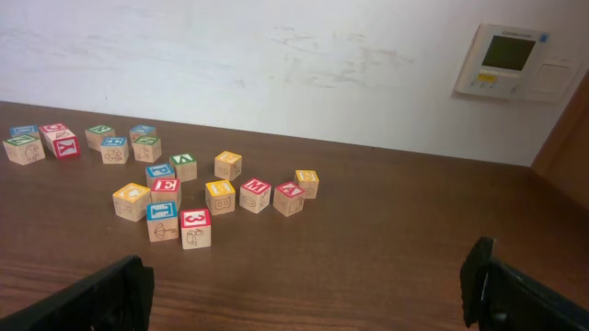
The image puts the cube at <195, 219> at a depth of 323 mm.
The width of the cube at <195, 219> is 30 mm.
